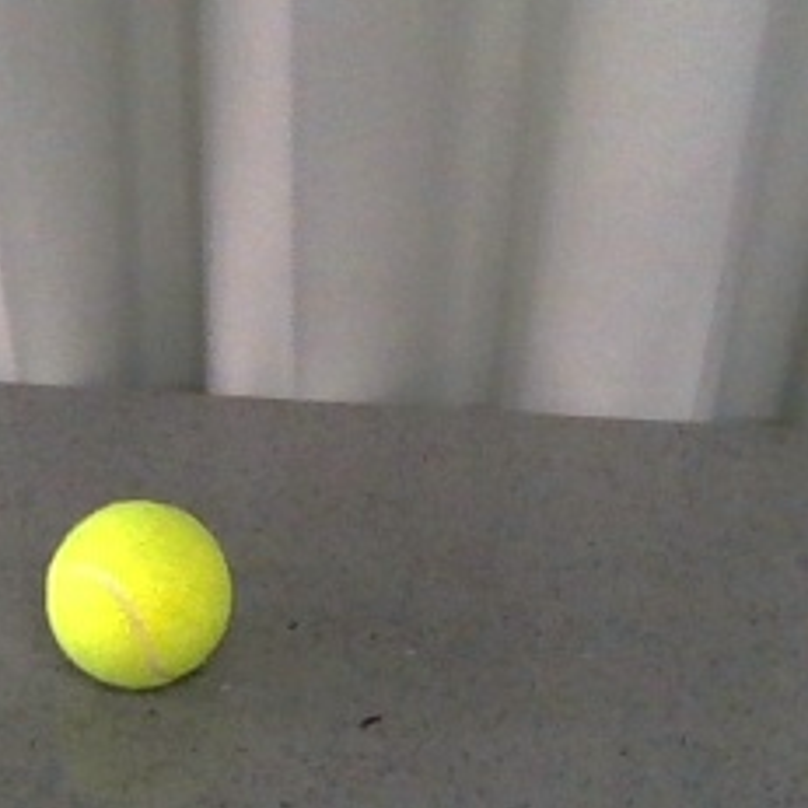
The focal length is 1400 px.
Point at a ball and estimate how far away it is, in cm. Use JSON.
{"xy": [138, 571], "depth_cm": 49.7}
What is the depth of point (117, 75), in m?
0.658
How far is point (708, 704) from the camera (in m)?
0.516
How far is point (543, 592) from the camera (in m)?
0.574
